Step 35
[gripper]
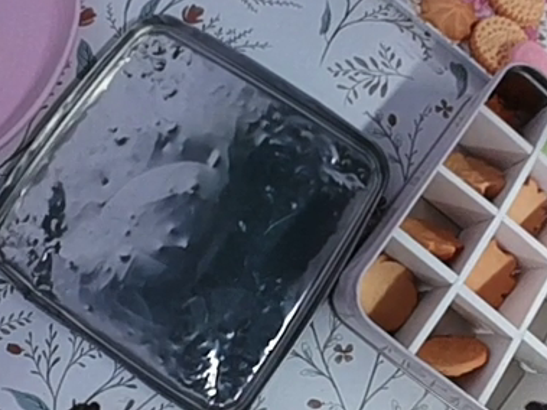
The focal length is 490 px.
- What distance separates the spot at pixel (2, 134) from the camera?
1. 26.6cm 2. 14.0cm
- 1.
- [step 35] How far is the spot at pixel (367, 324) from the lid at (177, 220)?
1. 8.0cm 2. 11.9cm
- 2.
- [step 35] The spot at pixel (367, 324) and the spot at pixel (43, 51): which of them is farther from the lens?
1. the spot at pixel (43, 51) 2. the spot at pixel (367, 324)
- 1.
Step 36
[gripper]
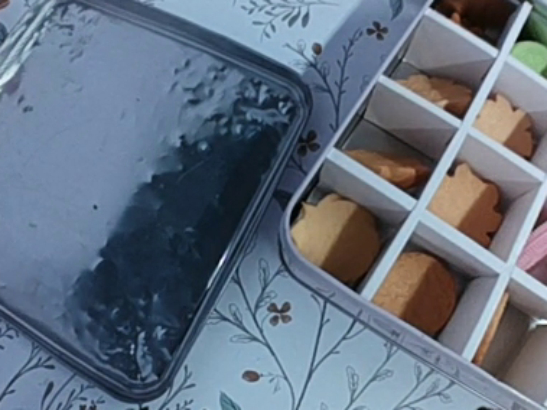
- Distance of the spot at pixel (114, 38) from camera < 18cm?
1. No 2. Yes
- 1.
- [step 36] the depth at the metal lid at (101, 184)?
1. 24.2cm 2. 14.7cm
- 1.
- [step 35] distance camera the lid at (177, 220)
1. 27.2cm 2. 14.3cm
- 1.
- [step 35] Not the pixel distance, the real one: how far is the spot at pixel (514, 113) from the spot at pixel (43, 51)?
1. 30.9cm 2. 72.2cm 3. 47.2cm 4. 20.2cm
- 1.
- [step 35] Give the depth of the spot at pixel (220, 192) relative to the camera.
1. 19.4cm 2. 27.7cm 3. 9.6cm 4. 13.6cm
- 2.
